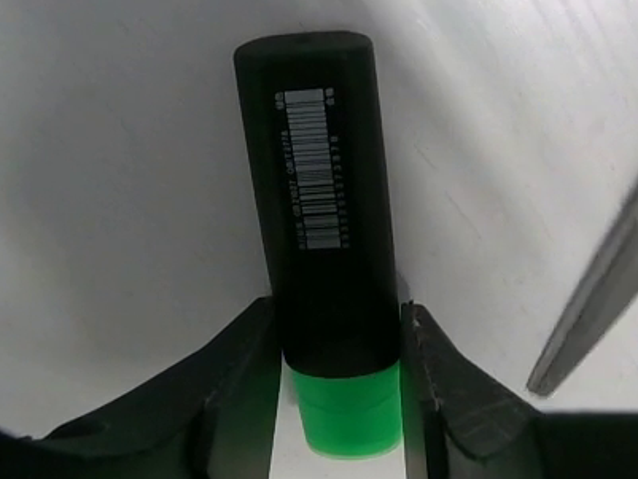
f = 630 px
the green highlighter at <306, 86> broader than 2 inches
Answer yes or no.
no

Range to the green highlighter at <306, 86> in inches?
4.3 inches

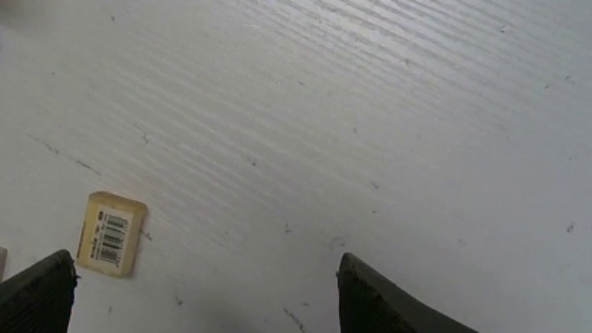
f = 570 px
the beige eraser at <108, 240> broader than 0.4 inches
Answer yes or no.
yes

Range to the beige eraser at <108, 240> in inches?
9.5 inches

